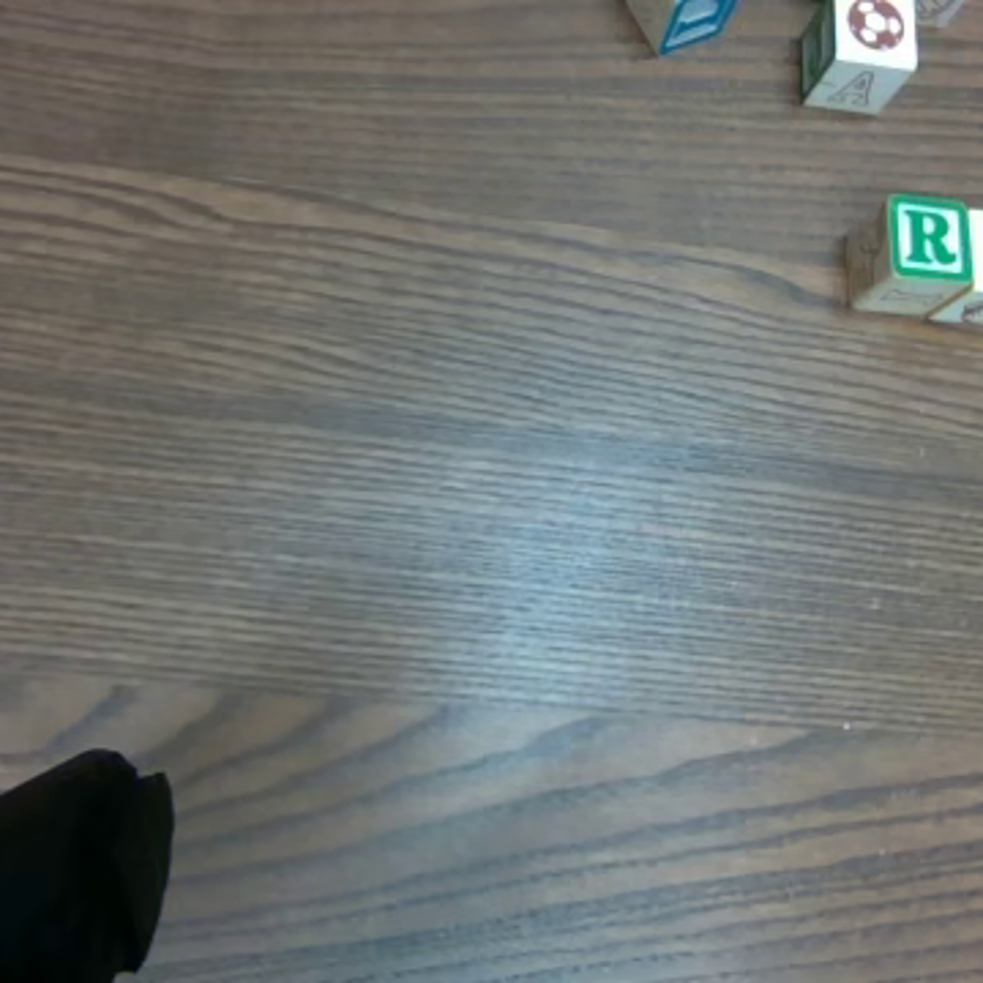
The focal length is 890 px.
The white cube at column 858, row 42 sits 300 mm from the gripper's fingertips.
